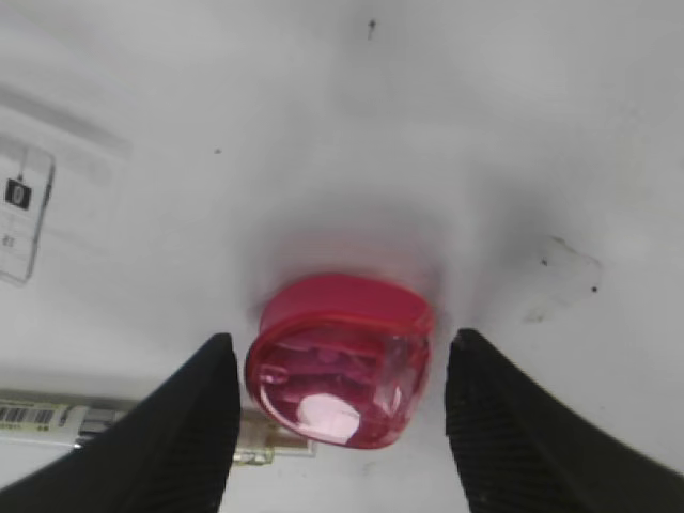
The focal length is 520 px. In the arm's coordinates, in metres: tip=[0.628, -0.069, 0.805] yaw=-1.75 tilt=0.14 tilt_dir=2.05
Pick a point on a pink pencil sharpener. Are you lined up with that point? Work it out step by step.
Pink pencil sharpener: at (340, 362)
Where the gripper would land: (339, 346)
Gap right in the picture ≈ 0.001 m
Gap up in the picture ≈ 0.000 m
Picture right, in the arm's axes = (cos(yaw), sin(yaw)) = (cos(-1.75), sin(-1.75)) = (-0.178, -0.984)
Picture up, in the arm's axes = (-sin(yaw), cos(yaw)) = (0.984, -0.178)
Move = gap right × picture right + gap up × picture up = 0.001 × (-0.178, -0.984) + 0.000 × (0.984, -0.178) = (0.000, -0.001) m
New position = tip + move = (0.628, -0.069) + (0.000, -0.001) = (0.628, -0.070) m
Distance to move = √(0.000² + (-0.001)²) = 0.001 m
Lined up (within 0.02 m)? 0.001 < 0.02, so yes
